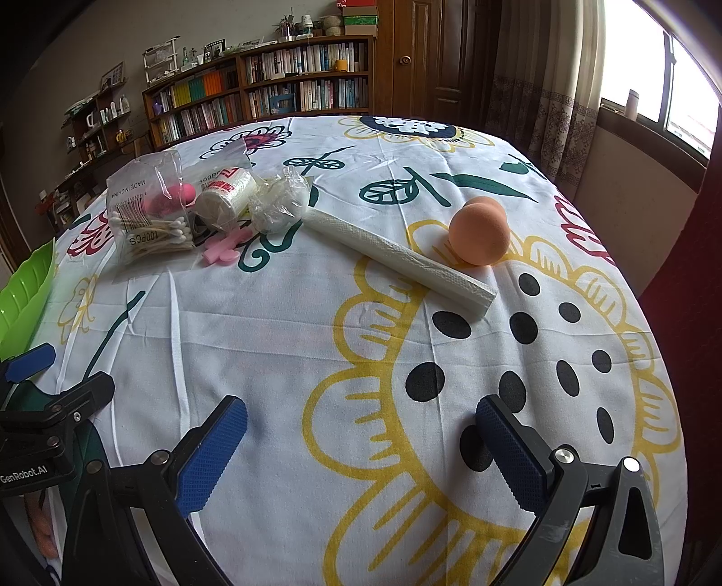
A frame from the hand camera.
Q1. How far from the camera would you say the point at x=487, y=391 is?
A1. about 11.4 centimetres

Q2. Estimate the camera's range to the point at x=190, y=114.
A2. about 126.2 centimetres

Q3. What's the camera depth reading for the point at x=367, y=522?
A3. about 8.3 centimetres

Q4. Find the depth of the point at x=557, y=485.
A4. about 5.0 centimetres

